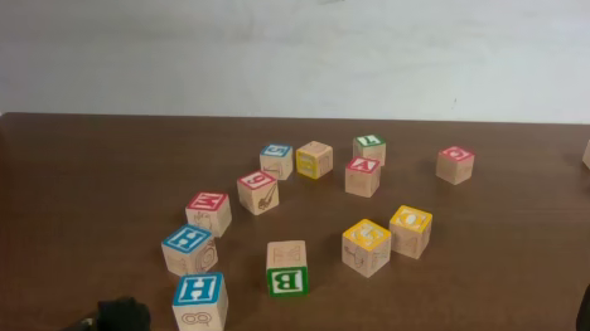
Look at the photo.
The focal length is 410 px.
Query: If the plain wooden block at column 259, row 198 and the cube at column 410, row 222 were packed in a box in reverse order from how the photo shows them, which side would the cube at column 410, row 222 be on, left or right?
Result: left
Query: If a caption for this image read 'the plain wooden block at column 259, row 198 is on the left, the cube at column 410, row 222 is on the right', would the caption contain an error?
Result: no
